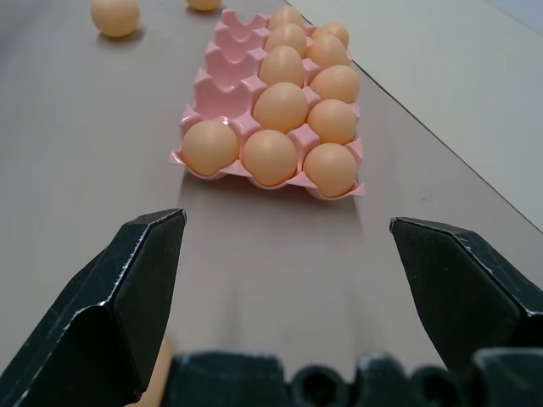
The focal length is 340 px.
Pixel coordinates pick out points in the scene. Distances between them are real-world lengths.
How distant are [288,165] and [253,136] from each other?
3.4cm

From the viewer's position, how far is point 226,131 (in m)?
0.225

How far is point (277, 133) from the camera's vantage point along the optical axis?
0.235 m

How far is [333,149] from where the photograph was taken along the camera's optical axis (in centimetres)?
23.4

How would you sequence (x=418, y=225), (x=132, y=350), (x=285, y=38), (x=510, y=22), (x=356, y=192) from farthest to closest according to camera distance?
(x=510, y=22)
(x=285, y=38)
(x=356, y=192)
(x=418, y=225)
(x=132, y=350)

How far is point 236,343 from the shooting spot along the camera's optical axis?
7.29 inches

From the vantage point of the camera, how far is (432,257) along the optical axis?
0.082 metres

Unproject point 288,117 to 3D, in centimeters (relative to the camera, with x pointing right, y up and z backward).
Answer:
(1.6, 6.4, -25.1)

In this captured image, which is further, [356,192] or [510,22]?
[510,22]

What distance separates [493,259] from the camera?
6.7 cm

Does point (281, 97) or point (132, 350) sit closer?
point (132, 350)

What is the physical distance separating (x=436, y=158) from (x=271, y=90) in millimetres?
165

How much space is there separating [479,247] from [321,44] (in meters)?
0.288

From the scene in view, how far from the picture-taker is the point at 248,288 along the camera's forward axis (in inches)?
8.05

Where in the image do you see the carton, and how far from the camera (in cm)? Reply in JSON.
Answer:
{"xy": [216, 81], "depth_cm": 29.9}

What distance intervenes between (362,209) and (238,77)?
161 millimetres

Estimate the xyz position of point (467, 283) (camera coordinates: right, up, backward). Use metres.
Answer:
(0.041, -0.017, -0.069)

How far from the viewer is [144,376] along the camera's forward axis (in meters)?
0.067
